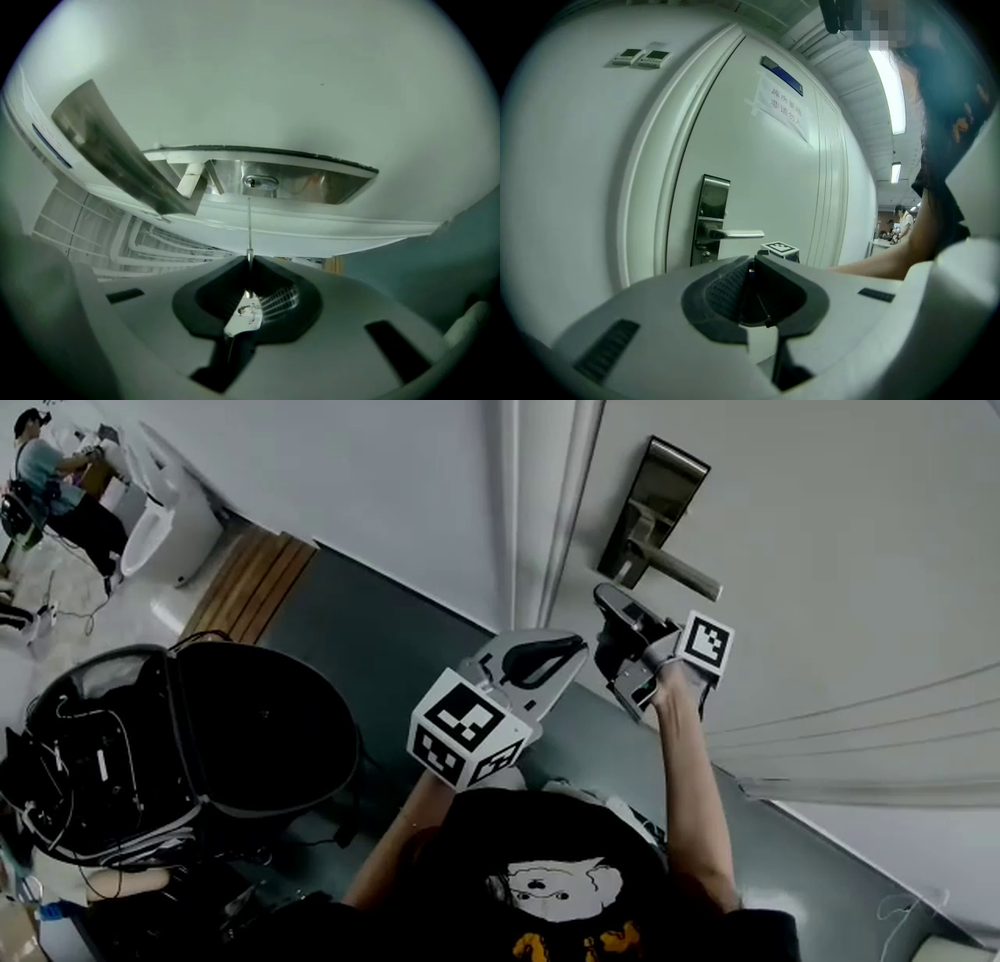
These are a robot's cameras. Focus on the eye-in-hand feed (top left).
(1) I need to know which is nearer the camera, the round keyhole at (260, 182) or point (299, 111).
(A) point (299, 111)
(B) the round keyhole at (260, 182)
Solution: A
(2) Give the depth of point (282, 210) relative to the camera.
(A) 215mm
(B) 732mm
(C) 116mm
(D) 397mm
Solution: A
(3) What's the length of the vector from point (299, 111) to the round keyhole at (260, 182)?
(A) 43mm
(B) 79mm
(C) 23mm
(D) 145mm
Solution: B
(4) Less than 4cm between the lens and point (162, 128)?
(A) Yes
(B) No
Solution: B
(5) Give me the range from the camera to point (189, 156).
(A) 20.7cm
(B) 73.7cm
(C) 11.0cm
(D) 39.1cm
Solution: C
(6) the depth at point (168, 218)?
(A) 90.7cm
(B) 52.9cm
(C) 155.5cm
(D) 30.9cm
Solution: B
